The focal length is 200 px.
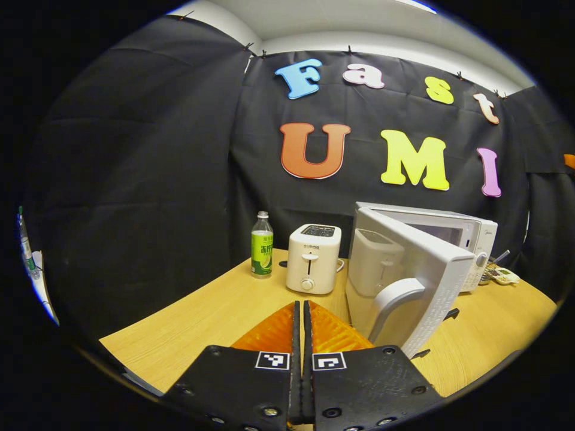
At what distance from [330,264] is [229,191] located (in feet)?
1.939

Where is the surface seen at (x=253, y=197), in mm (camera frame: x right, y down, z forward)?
(-152, -88, 830)

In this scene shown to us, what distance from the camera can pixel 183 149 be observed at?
603mm

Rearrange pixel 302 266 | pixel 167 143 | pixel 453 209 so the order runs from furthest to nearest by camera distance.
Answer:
pixel 453 209 → pixel 167 143 → pixel 302 266

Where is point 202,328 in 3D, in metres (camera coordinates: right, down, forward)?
(-0.160, 0.226, 0.262)

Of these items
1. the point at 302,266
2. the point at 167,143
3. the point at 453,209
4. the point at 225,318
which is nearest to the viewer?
the point at 225,318

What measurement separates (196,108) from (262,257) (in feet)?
2.288

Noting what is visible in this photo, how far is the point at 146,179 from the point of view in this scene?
0.508 metres

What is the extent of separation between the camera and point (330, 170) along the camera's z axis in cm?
76.6

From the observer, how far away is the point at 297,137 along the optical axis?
78.2 cm

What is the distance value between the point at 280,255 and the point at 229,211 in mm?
332

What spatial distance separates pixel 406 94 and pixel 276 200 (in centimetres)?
91.8

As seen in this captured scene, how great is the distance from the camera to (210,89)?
0.615m

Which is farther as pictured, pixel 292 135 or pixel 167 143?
pixel 292 135

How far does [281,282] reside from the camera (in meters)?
0.484

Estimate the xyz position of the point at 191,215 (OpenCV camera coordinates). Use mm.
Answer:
(-373, -3, 675)

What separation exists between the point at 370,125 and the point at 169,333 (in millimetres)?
1034

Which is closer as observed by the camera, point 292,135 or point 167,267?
point 167,267

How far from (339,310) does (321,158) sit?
65.9cm

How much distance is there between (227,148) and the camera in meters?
0.769

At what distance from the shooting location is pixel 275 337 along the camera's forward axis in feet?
0.288

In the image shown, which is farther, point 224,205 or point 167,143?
point 224,205

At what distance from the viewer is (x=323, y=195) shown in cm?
77.7
